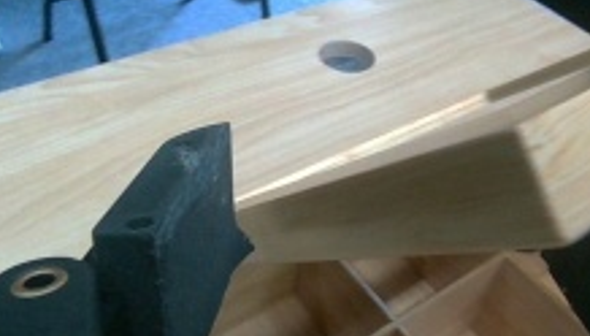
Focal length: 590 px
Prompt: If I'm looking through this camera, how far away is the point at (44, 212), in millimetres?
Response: 368 mm

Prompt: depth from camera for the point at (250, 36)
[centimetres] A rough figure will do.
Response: 52 cm

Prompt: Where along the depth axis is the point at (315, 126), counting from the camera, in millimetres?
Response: 442 mm

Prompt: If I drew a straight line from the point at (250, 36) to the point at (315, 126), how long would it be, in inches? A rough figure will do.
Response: 5 in

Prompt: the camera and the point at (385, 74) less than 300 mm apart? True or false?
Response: False

